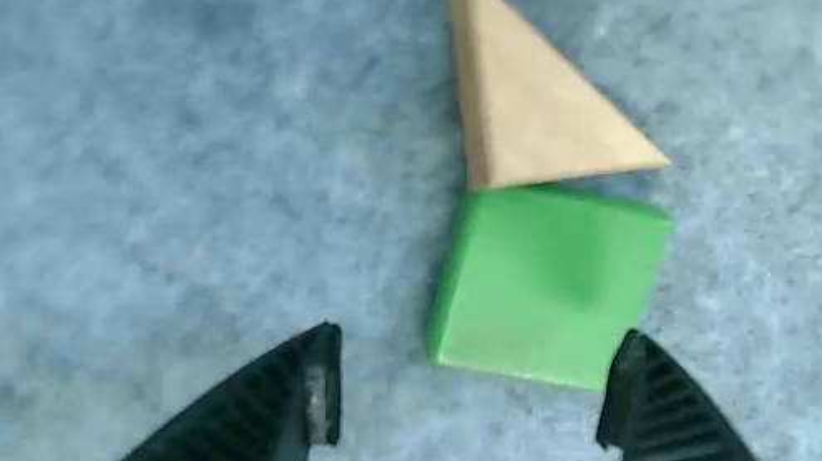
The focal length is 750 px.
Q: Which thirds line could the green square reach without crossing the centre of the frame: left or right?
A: right
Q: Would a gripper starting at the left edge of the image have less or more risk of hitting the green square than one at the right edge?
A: less
